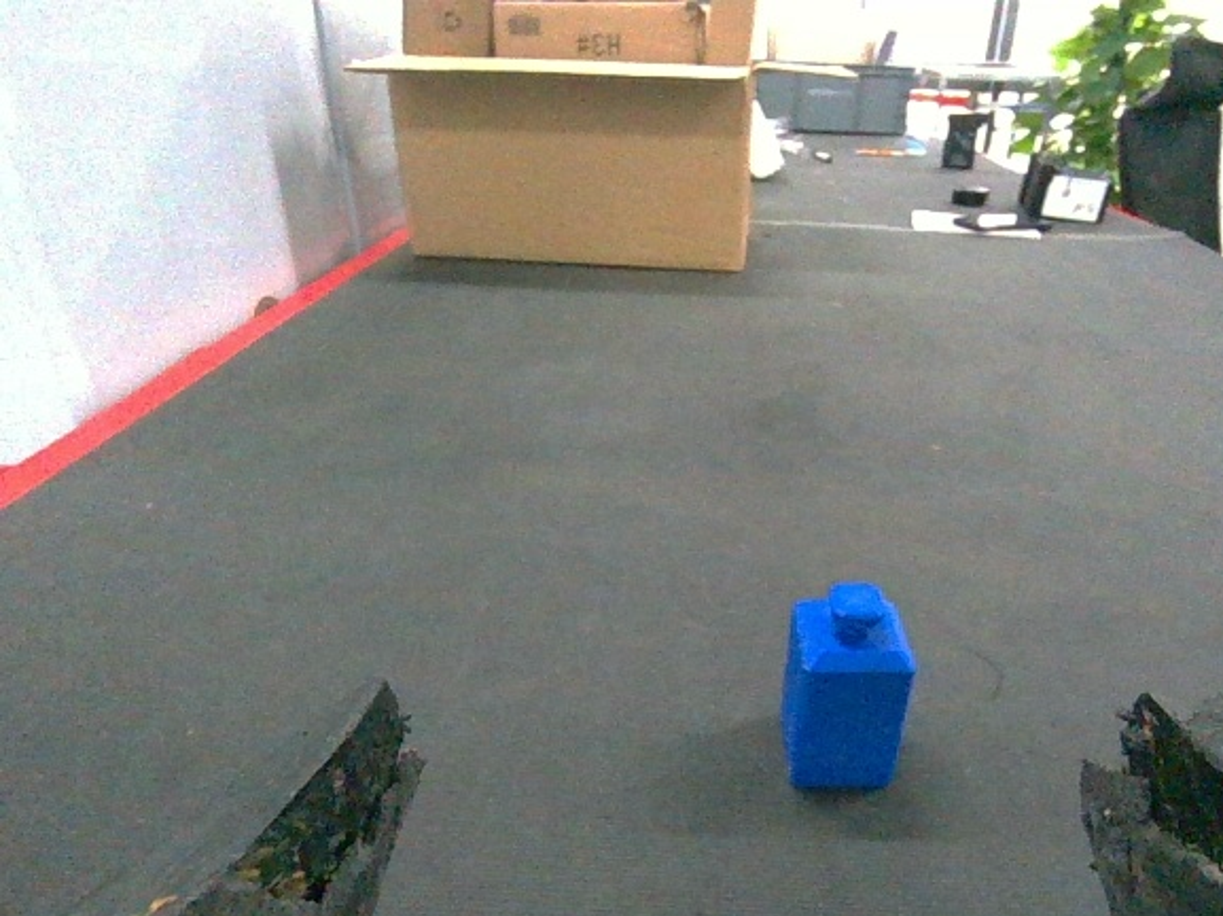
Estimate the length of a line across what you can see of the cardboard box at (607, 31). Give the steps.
Physical span ≈ 25.9 cm
Edge pixels: (494, 31), (704, 31)
Apparent span = 704 − 494 = 210 px
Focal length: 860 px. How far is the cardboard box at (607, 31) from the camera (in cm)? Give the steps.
Depth = focal length × physical span / apparent span = 860 × 25.9 / 210 = 106.1 cm
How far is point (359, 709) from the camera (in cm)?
9.1
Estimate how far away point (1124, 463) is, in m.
0.68
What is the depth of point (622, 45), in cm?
104.5
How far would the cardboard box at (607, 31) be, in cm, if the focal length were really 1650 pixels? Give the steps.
Depth = focal length × physical span / apparent span = 1650 × 25.9 / 210 = 203.5 cm
